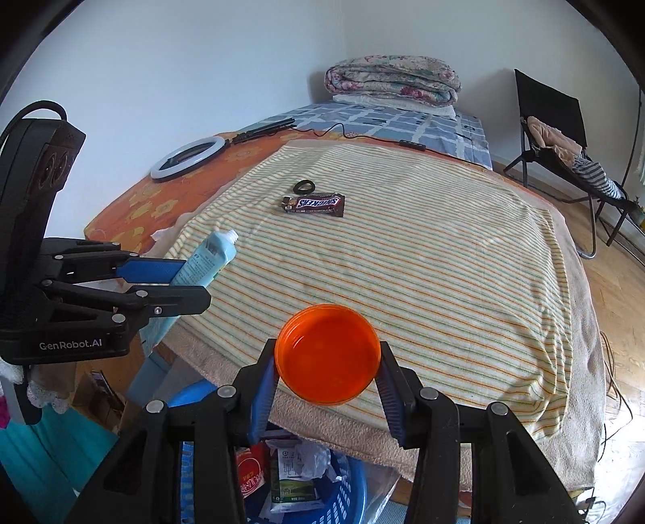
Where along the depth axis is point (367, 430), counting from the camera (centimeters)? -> roughly 16.0 cm
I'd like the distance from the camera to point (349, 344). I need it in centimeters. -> roughly 10.5 cm
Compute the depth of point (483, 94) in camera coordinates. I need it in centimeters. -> roughly 102.2 cm
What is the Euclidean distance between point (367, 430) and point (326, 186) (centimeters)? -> roughly 33.5 cm
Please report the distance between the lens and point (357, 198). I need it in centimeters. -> roughly 34.4 cm
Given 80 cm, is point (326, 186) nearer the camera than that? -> yes
